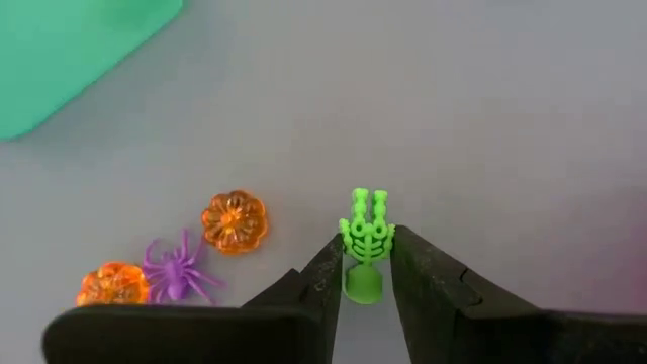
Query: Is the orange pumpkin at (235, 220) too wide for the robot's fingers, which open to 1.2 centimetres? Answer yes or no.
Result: Yes
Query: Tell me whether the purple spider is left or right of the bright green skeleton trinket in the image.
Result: Left
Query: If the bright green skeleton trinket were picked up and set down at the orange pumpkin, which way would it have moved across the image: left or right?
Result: Left
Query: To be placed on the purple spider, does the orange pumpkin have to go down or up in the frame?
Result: Down
